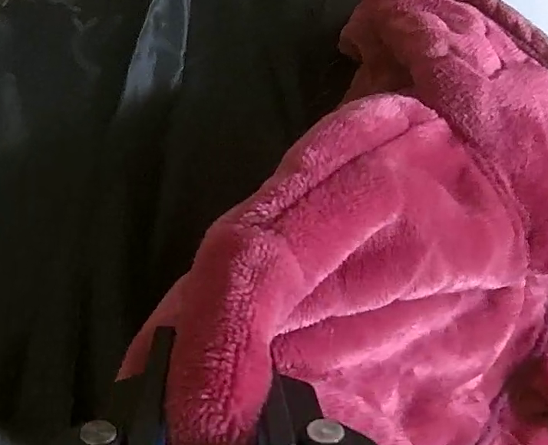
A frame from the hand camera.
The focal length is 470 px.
Which of these two is further from the camera: the spot at pixel (13, 114), the spot at pixel (199, 148)? Answer in a sentence. Of the spot at pixel (13, 114) and the spot at pixel (199, 148), the one with the larger depth is the spot at pixel (199, 148).
What's the depth to the spot at pixel (259, 371)? Answer in a sentence. The distance from the camera to the spot at pixel (259, 371) is 9.1 cm.
Is the spot at pixel (272, 26) more distant from the camera than 13 cm? yes
distance camera the spot at pixel (23, 47)
Answer in a sentence. In this image, the depth of the spot at pixel (23, 47) is roughly 20.4 cm.
